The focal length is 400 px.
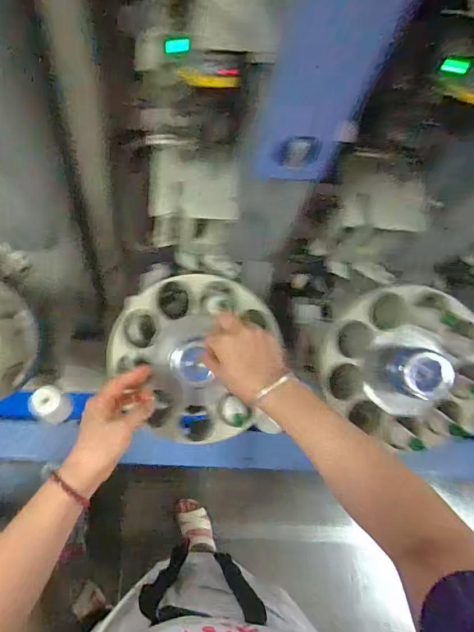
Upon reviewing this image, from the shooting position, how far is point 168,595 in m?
0.460

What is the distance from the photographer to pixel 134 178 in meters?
0.823

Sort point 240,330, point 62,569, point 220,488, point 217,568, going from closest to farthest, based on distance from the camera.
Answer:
point 240,330 < point 217,568 < point 62,569 < point 220,488

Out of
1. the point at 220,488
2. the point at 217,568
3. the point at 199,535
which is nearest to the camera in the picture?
the point at 217,568

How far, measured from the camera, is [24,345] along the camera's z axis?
0.665m

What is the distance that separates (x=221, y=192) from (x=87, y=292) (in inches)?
15.53

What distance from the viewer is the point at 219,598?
0.443 meters

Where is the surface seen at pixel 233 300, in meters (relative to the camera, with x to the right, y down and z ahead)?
(-0.010, -0.020, 0.604)

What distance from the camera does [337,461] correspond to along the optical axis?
0.397m

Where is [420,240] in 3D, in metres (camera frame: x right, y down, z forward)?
(0.377, -0.151, 0.908)

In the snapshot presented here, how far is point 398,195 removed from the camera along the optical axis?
27.98 inches

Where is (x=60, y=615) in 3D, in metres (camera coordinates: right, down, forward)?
(-0.450, 0.766, 0.896)

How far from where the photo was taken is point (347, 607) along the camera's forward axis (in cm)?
104.8

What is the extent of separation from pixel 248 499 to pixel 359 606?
0.397m

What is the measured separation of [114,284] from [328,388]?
531 millimetres

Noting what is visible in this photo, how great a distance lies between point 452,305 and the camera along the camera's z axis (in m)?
0.623

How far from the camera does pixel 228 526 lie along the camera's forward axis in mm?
1241

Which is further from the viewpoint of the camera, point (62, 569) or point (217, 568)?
point (62, 569)

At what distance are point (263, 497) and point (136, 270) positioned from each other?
31.71 inches

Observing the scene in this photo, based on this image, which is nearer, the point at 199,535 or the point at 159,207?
the point at 159,207

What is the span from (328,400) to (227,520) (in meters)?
0.850

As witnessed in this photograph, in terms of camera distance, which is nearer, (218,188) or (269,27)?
(269,27)

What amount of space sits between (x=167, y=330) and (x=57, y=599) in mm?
851
